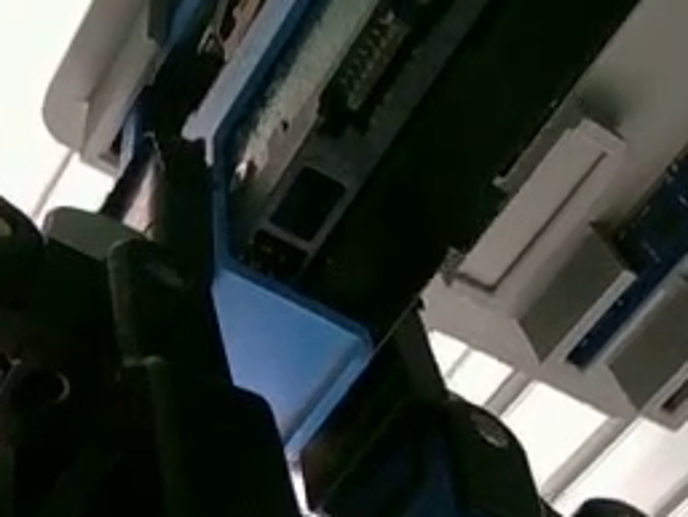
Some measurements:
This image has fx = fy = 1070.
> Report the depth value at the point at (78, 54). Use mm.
264mm
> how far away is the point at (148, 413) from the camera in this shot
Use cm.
8.7cm
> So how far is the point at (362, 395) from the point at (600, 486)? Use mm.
251mm
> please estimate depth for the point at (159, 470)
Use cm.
8.0cm
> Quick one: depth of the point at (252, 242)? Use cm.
12.3cm
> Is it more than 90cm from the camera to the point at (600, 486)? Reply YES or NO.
NO
